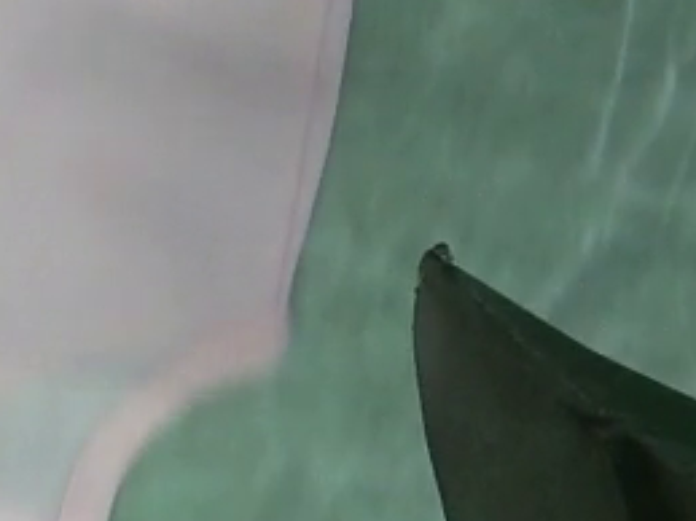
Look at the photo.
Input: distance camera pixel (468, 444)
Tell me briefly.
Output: The camera is separated from pixel (468, 444) by 5.0 inches.
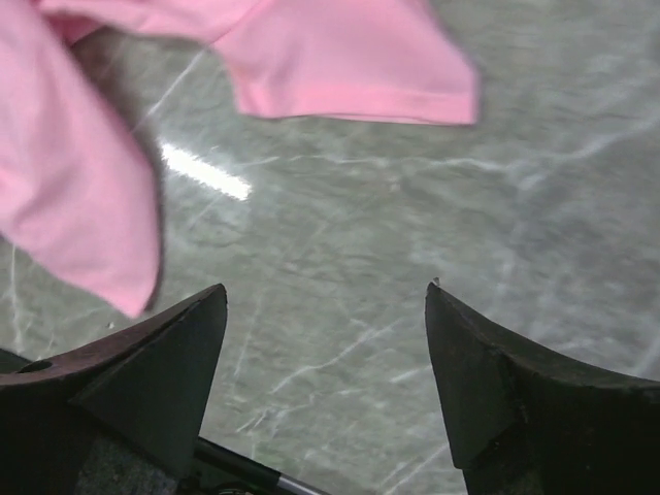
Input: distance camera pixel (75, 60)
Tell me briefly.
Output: The camera is separated from pixel (75, 60) by 10.9 inches.
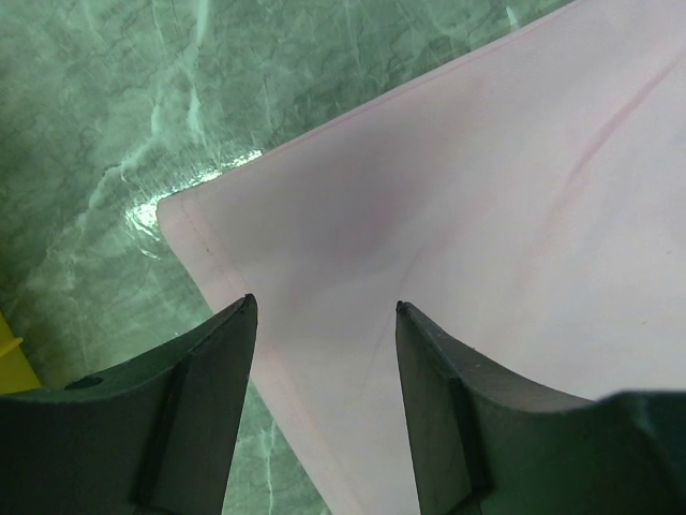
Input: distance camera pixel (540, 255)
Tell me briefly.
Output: The camera is separated from pixel (540, 255) by 8.2 inches.
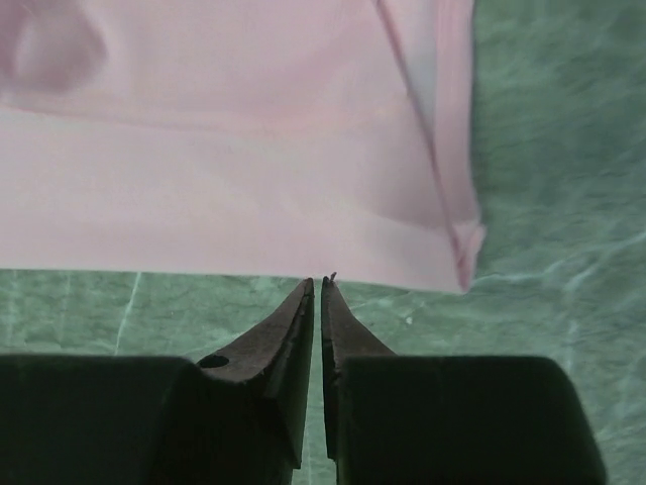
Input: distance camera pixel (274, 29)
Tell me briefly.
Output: The camera is separated from pixel (274, 29) by 6.3 inches.
